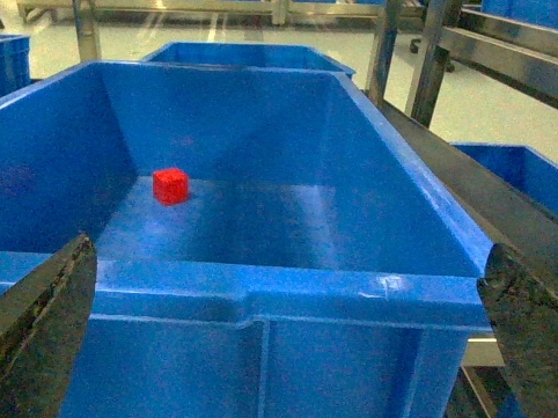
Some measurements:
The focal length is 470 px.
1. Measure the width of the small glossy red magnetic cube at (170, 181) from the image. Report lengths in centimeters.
Probably around 4.5 centimeters.
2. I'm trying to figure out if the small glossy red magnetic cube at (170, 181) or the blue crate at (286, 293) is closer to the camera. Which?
The blue crate is nearer.
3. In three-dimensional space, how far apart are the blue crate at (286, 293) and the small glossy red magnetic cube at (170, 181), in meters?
approx 0.428 meters
